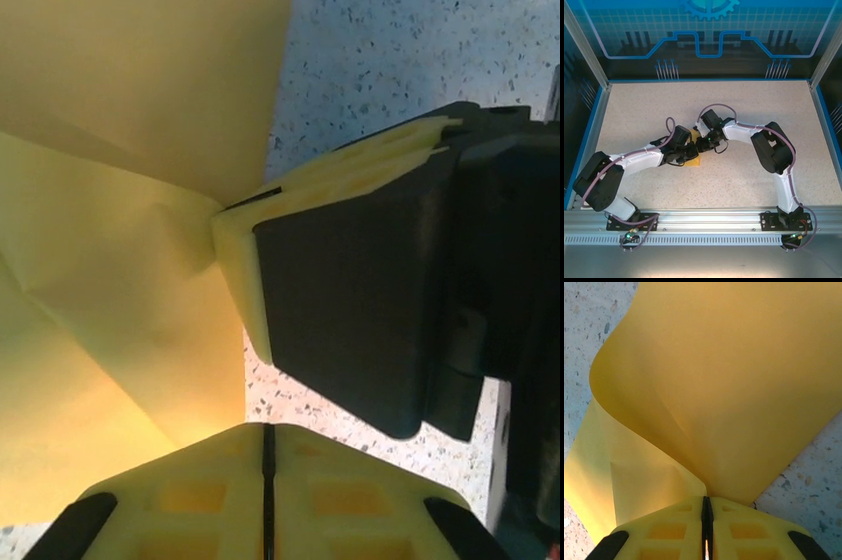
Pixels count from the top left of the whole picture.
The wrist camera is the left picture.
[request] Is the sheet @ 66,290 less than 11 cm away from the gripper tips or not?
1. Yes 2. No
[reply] 1. Yes
